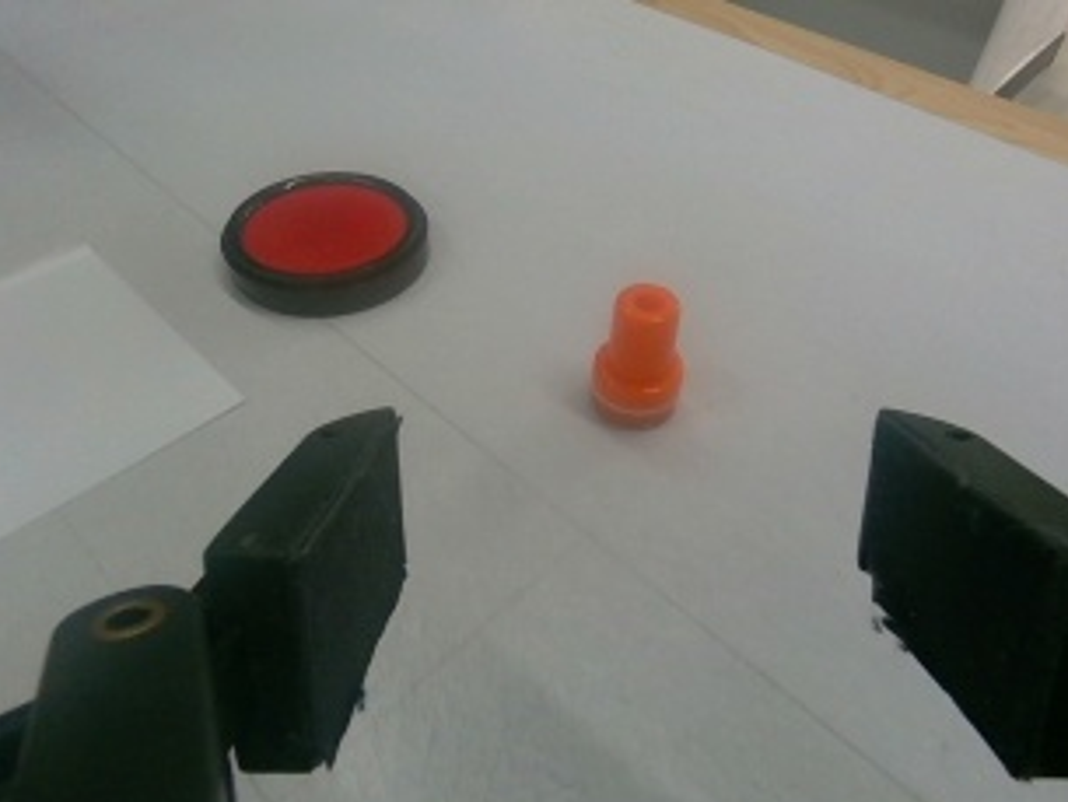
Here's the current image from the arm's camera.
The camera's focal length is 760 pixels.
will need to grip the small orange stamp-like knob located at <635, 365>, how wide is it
The small orange stamp-like knob located at <635, 365>: about 0.022 metres.

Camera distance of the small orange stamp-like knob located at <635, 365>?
The camera is 0.207 metres from the small orange stamp-like knob located at <635, 365>.

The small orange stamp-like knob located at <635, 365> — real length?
My estimate is 0.039 metres.

